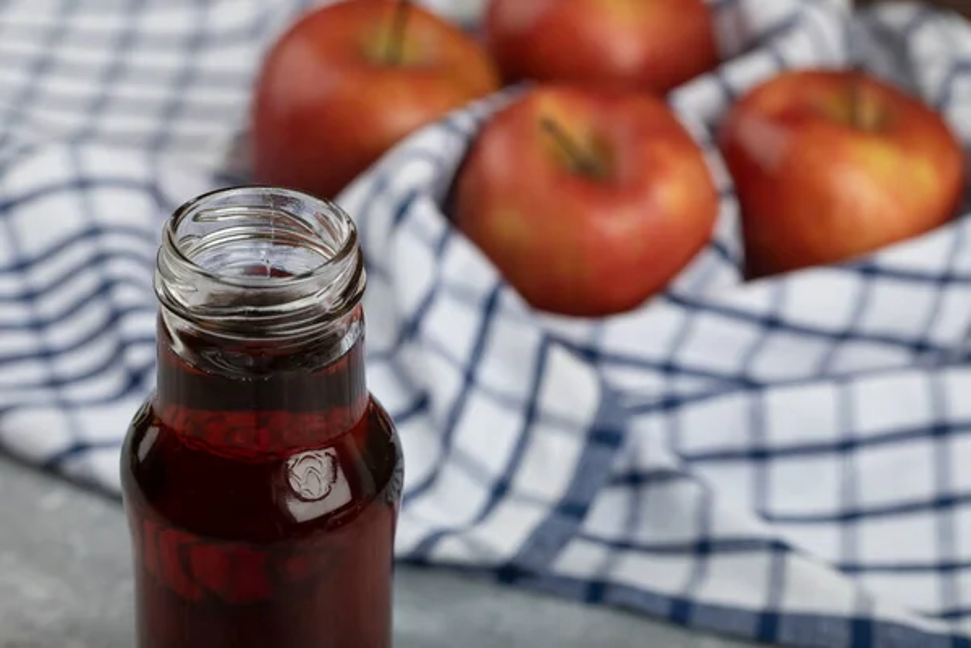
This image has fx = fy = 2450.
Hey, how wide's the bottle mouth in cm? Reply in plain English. The bottle mouth measures 4.3 cm across.
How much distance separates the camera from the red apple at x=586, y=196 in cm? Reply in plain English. The red apple at x=586, y=196 has a depth from the camera of 71.1 cm.
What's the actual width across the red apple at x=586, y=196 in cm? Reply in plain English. From the image, the width of the red apple at x=586, y=196 is estimated at 7.7 cm.
